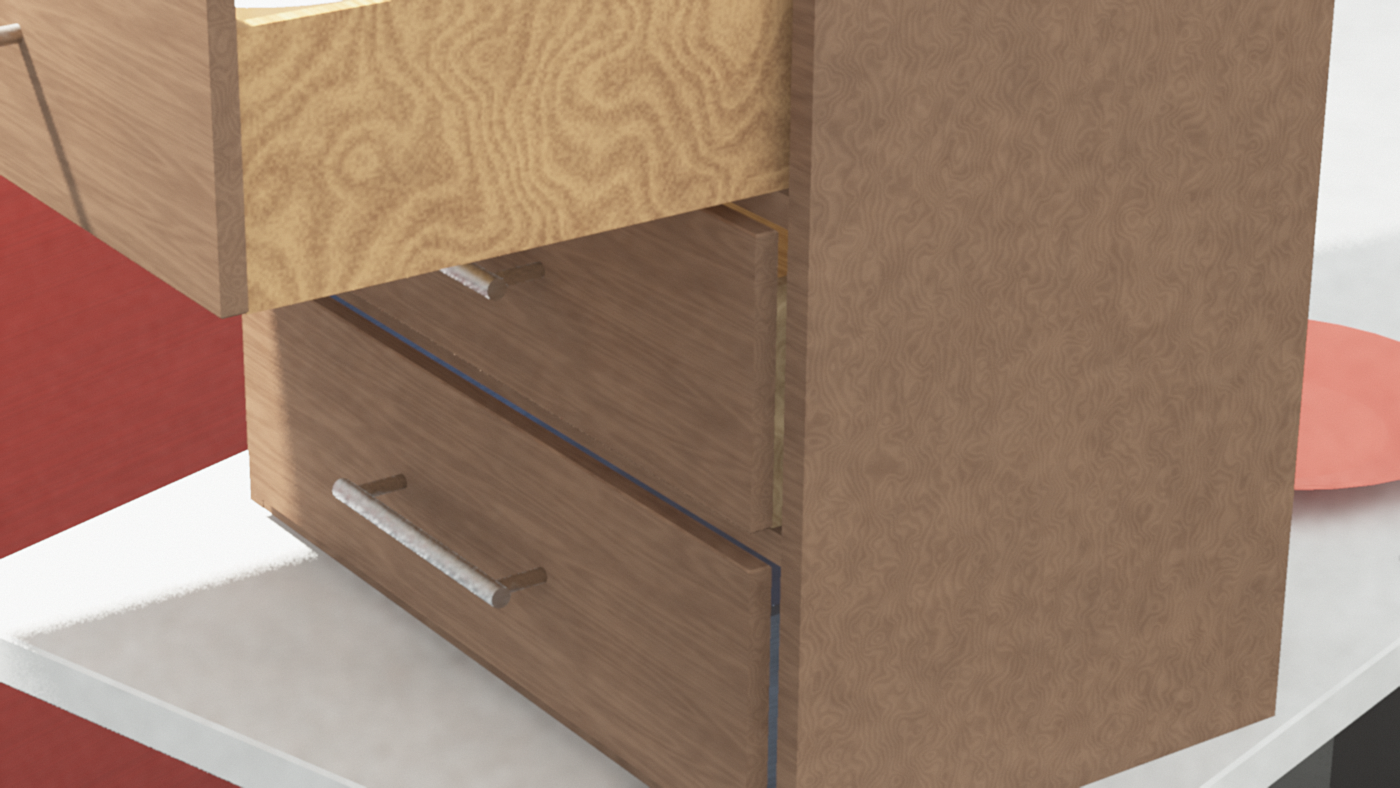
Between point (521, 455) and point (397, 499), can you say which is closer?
point (521, 455)

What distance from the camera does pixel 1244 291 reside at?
1638 millimetres

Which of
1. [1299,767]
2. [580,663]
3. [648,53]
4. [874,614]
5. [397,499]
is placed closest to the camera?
[648,53]

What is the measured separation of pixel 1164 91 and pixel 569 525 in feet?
1.137

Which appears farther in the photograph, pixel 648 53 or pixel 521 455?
pixel 521 455

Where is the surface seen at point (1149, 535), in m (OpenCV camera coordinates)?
(0.211, 0.066, 1.656)

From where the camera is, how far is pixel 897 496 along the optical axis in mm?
1551

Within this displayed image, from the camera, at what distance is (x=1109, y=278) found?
158.3cm

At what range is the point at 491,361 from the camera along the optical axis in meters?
1.692

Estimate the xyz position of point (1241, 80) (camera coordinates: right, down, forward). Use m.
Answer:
(0.244, -0.141, 1.591)

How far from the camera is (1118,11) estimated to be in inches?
60.31

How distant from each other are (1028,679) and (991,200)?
9.69 inches

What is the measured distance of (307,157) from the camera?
1.342 metres

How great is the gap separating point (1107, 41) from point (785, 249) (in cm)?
35.6

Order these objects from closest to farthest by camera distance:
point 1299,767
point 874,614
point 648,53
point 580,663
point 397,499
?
1. point 648,53
2. point 874,614
3. point 580,663
4. point 397,499
5. point 1299,767

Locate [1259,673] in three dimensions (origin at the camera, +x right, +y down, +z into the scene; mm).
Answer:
(275, 137, 1736)

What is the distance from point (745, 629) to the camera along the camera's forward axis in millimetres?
1558

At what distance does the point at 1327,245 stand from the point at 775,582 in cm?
67.4

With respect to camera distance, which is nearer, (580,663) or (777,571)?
(580,663)

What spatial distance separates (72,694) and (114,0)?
545mm

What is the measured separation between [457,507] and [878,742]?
27.5 centimetres

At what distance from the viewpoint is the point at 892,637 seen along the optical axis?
5.177ft

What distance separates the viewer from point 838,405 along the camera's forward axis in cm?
151.2
